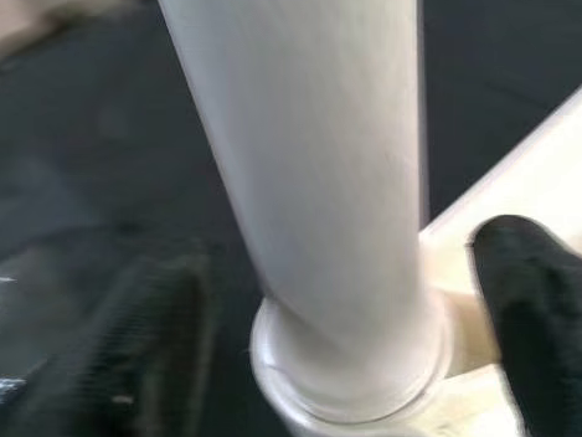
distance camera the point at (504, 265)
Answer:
The camera is separated from the point at (504, 265) by 85 mm.
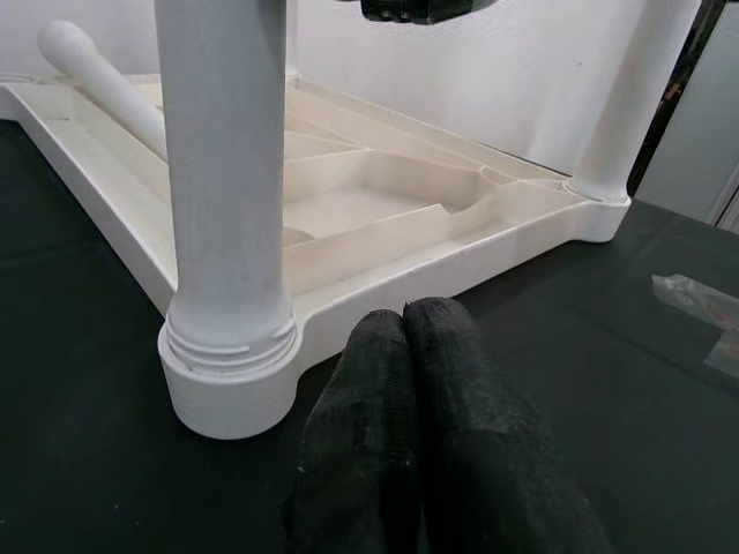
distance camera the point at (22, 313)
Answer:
The camera is separated from the point at (22, 313) by 222 mm.
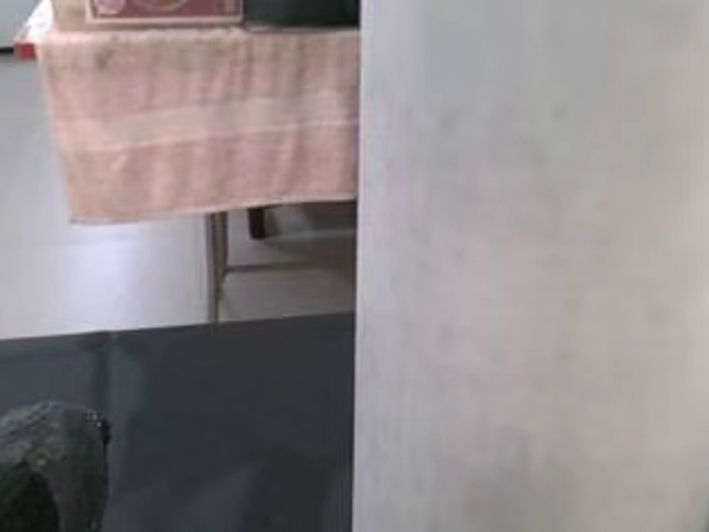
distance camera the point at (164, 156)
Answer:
The camera is separated from the point at (164, 156) by 964 mm.
